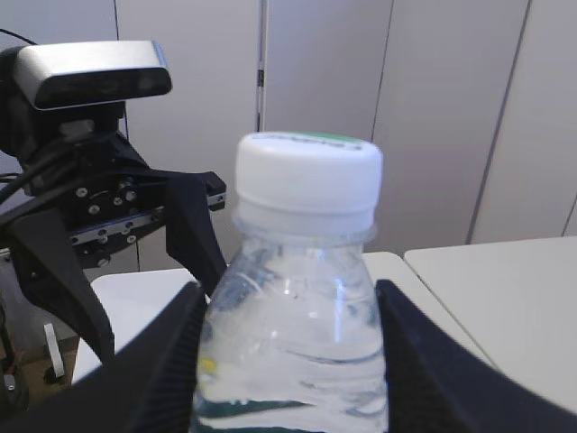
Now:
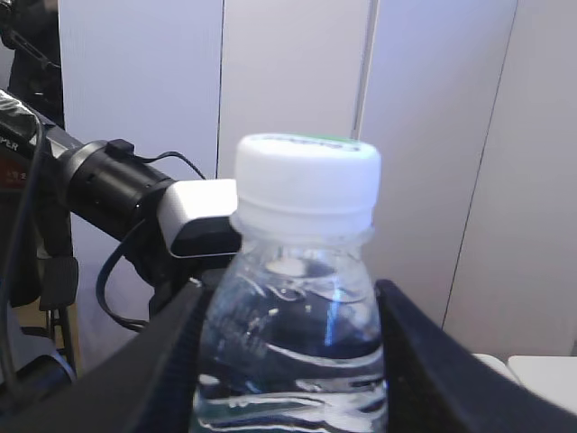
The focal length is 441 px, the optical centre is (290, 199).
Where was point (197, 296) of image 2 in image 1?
on the gripper
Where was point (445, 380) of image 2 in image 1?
on the gripper
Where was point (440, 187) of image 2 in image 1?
[345, 110]
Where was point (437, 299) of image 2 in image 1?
hidden
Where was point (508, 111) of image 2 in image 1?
[402, 33]
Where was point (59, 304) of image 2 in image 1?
out of view
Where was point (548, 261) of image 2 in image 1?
[441, 171]
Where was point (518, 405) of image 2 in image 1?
on the gripper
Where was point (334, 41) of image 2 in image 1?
out of view
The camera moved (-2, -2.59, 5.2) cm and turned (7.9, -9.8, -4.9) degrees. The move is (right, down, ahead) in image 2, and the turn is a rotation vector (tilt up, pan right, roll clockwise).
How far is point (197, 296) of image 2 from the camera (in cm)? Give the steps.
Same point in image 1: it moves with the camera, so can't triangulate
Depth ~ 10.5 cm
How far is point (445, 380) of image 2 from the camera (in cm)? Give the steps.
Same point in image 1: it moves with the camera, so can't triangulate
Depth ~ 7.3 cm
